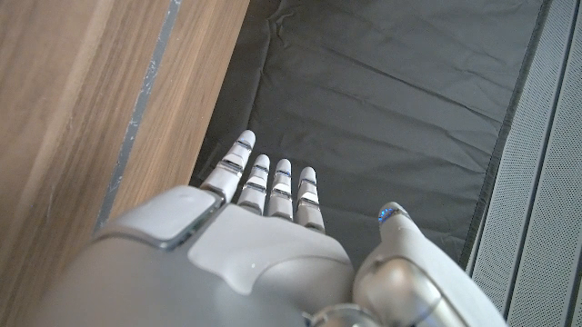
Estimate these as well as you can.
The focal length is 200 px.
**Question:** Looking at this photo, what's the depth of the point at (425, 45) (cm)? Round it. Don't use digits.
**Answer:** fifty-eight centimetres

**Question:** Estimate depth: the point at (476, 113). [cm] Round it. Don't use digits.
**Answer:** sixty-two centimetres

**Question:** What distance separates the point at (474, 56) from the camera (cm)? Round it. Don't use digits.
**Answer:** sixty-one centimetres

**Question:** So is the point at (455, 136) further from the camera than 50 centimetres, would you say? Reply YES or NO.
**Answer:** YES

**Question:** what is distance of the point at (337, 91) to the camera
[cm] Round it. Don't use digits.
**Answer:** fifty-five centimetres

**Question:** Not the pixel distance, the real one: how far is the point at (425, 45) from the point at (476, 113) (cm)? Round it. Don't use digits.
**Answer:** twenty-five centimetres

